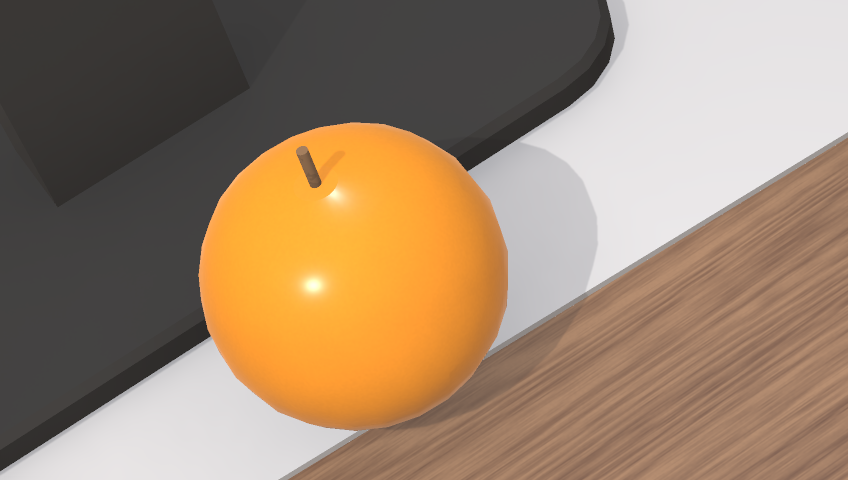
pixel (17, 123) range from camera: 53.6 cm
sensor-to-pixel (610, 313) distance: 51.1 cm
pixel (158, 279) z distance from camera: 53.4 cm
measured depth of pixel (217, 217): 48.4 cm
